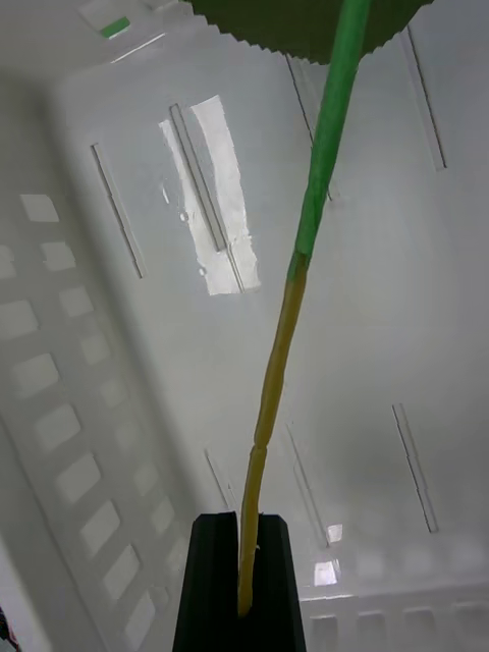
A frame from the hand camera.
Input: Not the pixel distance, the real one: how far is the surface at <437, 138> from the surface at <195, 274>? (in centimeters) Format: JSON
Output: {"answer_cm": 13.5}
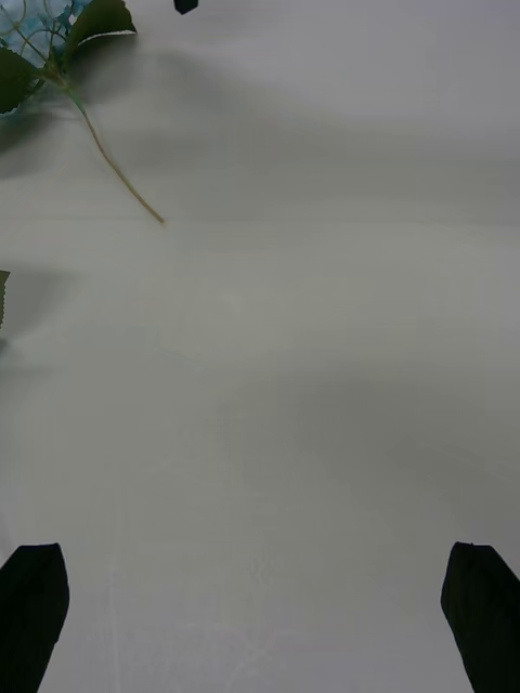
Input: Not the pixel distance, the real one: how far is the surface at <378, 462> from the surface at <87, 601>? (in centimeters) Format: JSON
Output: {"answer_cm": 22.1}
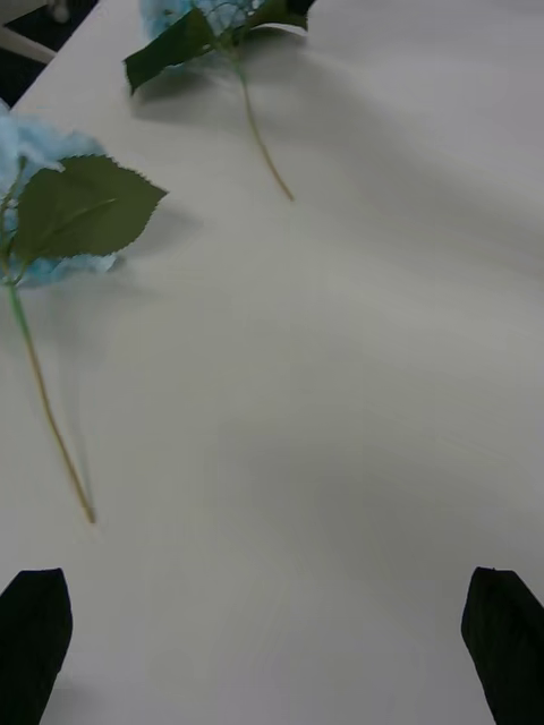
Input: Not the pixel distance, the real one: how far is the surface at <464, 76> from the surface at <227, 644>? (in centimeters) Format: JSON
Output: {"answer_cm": 60.8}
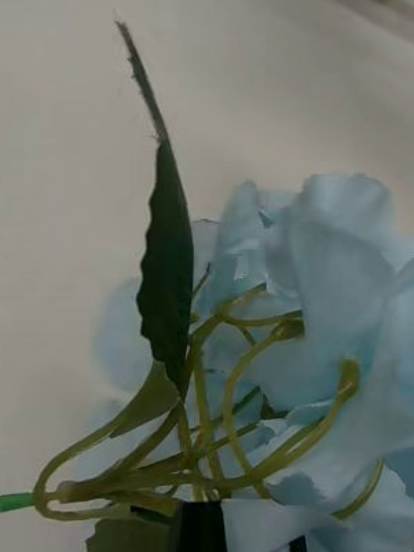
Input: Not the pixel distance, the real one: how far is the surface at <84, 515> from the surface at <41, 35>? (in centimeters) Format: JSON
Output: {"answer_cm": 27.0}
